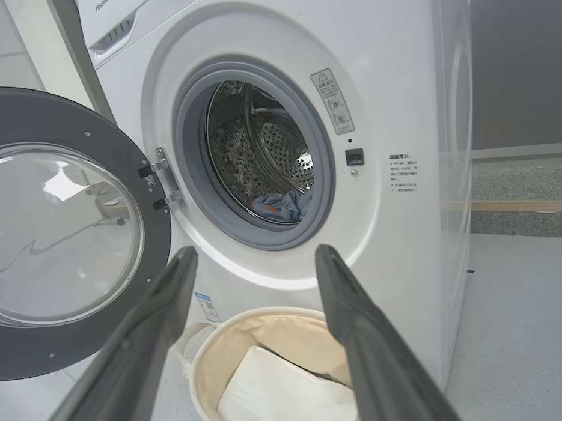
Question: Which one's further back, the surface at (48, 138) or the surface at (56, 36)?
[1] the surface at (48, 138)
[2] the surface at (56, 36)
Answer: 2

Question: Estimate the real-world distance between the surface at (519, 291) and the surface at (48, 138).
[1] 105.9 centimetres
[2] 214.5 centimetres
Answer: 1

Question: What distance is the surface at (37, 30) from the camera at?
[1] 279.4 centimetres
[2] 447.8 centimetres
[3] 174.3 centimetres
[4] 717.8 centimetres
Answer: 3

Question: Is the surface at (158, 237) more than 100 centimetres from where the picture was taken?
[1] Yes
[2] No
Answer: 2

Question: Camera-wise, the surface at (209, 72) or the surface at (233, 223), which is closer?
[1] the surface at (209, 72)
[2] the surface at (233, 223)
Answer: 1

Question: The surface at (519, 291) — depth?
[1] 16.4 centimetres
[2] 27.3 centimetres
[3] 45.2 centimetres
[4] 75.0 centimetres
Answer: 4

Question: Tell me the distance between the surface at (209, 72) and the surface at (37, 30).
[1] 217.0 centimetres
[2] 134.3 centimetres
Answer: 1

